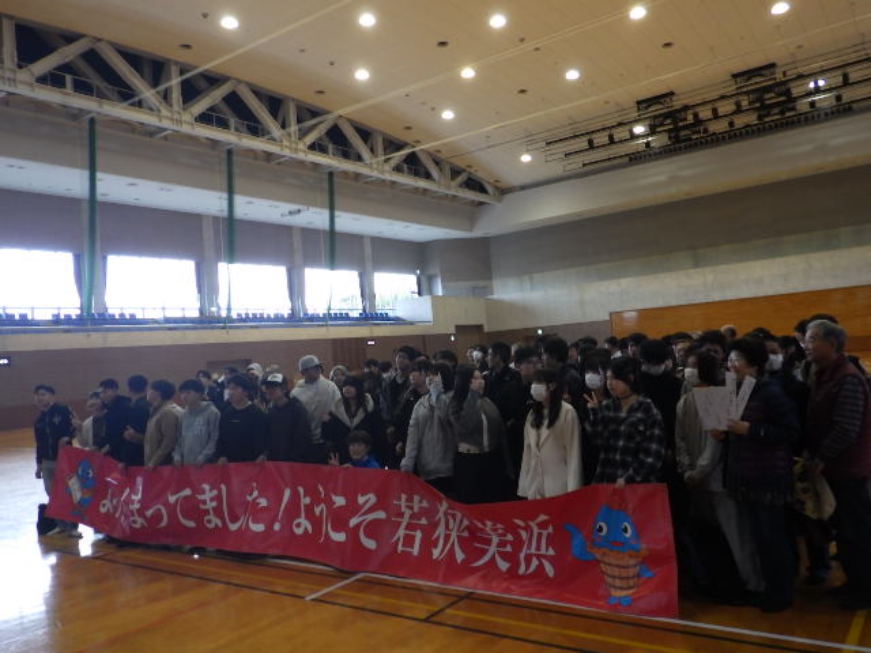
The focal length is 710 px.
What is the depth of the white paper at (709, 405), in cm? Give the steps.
Opposite edges: (711, 386), (711, 430)
Physical span ~ 25.9 cm
Span in pixels = 430 - 386 = 44 px
Depth = focal length * physical span / span in pixels = 710 * 25.9 / 44 = 417.9 cm
